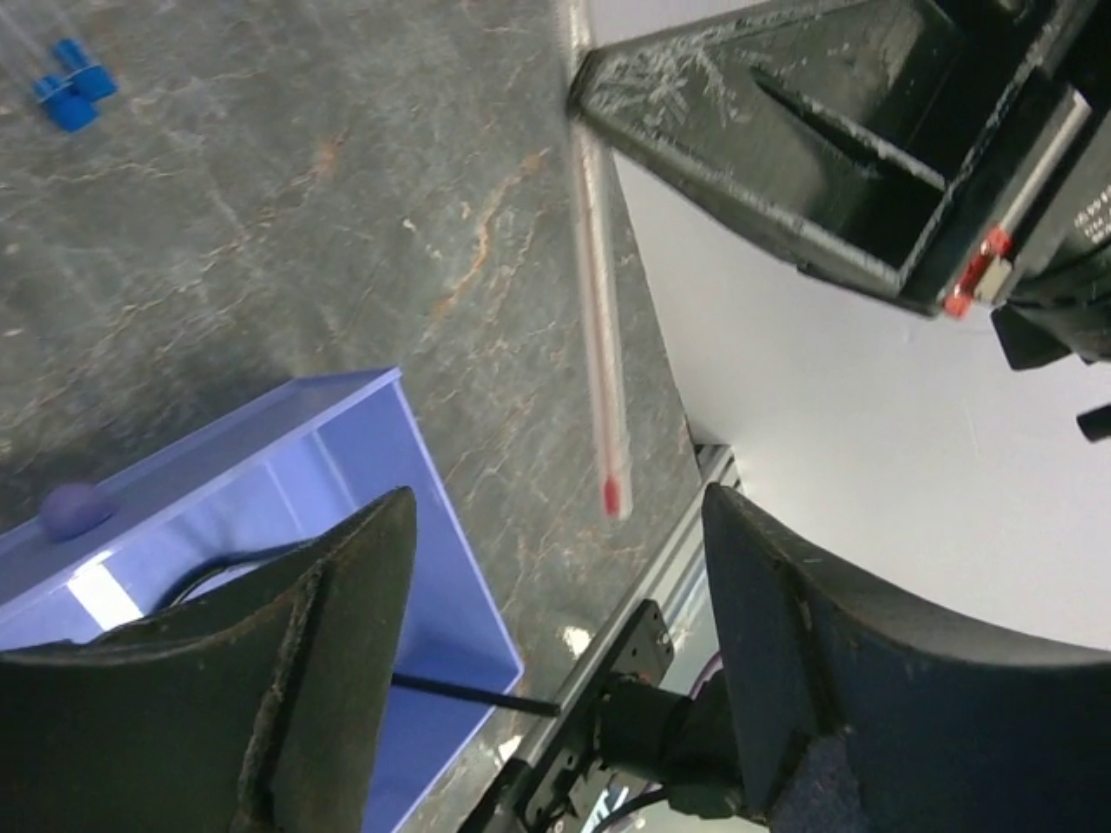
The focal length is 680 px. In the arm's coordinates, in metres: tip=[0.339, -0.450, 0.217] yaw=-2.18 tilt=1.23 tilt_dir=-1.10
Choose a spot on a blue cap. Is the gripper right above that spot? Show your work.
Blue cap: pixel (91, 78)
Where the gripper would land: (162, 496)
Offset right in the image ≈ -0.039 m
Offset up in the image ≈ 0.151 m
Image right, in the arm's axes = (cos(yaw), sin(yaw)) = (cos(-2.18), sin(-2.18)) = (-0.572, -0.820)
Image up, in the arm's axes = (-sin(yaw), cos(yaw)) = (0.820, -0.572)
Move = offset right * image right + offset up * image up = -0.039 * (-0.572, -0.820) + 0.151 * (0.820, -0.572) = (0.146, -0.054) m
Target = tip + move = (0.339, -0.450) + (0.146, -0.054) = (0.485, -0.504) m
Length of the move = sqrt(0.146^2 + (-0.054)^2) = 0.156 m
Lined up (within 0.02 m)? 0.156 >= 0.02, so no
